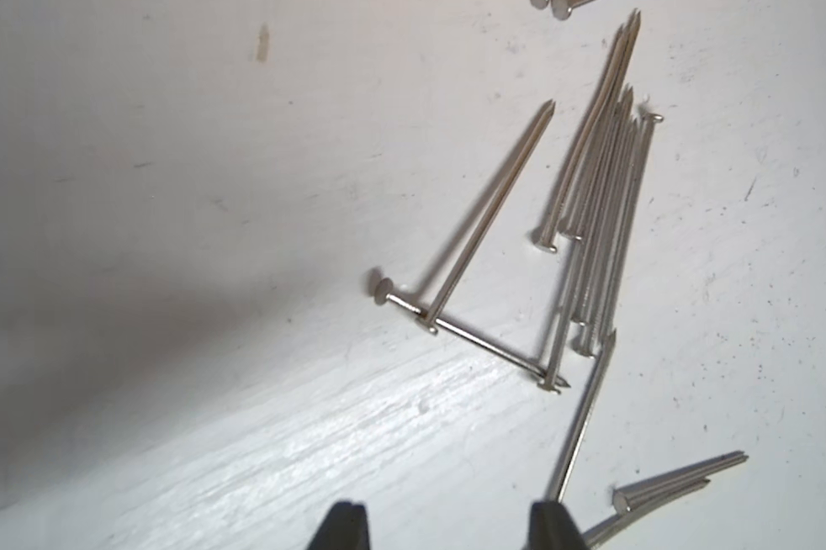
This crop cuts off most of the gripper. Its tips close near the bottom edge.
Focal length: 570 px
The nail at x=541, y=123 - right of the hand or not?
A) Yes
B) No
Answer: A
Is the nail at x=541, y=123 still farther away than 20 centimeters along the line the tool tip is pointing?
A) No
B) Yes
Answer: A
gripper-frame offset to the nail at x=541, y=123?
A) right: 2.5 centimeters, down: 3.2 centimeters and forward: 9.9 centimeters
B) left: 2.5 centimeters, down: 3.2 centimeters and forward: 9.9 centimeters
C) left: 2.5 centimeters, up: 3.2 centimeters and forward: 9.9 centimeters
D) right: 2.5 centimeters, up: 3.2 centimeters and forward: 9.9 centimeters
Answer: D
